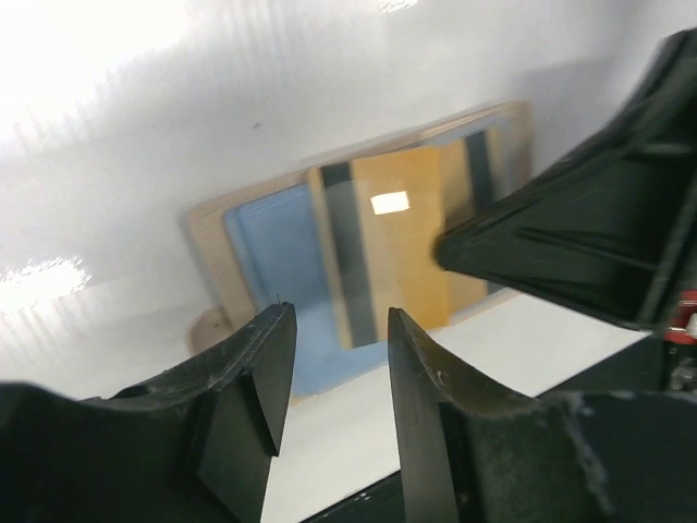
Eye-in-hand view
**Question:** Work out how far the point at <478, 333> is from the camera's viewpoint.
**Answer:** 24 centimetres

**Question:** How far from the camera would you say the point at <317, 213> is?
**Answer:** 18 centimetres

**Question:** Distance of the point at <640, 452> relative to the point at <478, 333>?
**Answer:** 22 centimetres

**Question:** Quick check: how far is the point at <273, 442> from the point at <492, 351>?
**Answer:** 18 centimetres

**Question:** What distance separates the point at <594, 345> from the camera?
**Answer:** 29 centimetres

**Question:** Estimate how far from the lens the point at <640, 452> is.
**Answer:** 3 centimetres

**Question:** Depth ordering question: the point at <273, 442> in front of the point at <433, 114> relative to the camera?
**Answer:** yes

